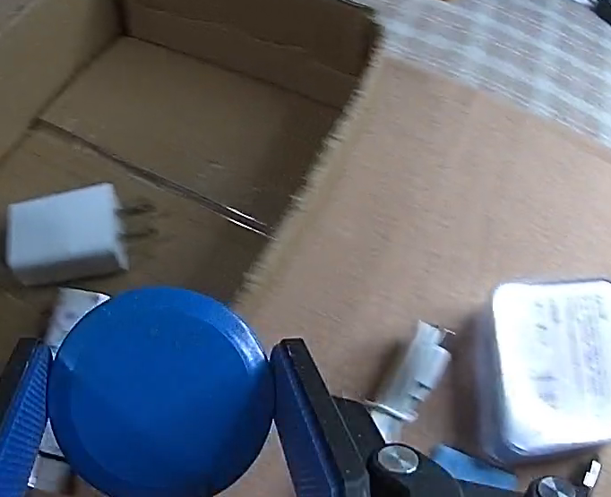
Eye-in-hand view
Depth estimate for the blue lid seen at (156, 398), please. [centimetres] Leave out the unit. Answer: 10.9
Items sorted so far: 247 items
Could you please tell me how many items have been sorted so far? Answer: 247 items
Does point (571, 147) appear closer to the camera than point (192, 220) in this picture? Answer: no
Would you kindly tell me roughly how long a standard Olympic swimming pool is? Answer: 50 metres
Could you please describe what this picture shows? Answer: A gripper holds a round blue object near an open cardboard box with a white plug-in adapter inside, while a clear case and a few other small items sit on the brown surface beside it.
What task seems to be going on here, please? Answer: The gripper seems to be moving small items into or out of a cardboard box.
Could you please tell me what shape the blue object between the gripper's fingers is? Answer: Round, like a disc
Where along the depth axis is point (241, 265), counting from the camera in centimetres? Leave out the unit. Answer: 23.5
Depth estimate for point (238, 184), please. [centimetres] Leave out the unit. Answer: 25.3
